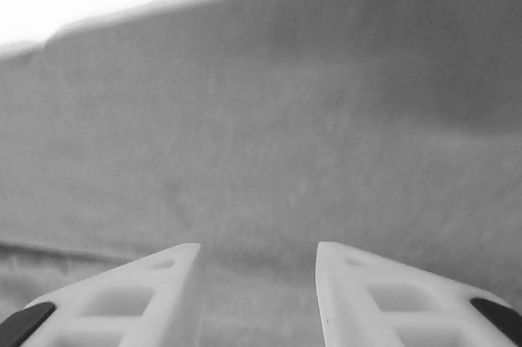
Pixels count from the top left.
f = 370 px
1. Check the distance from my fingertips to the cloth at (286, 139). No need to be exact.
I'd put it at 0.05 metres.
